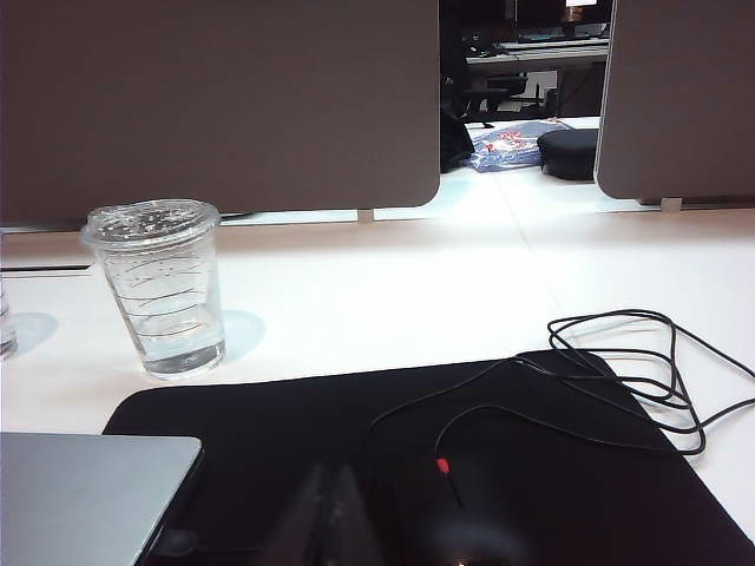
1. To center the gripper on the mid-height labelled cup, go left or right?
Left.
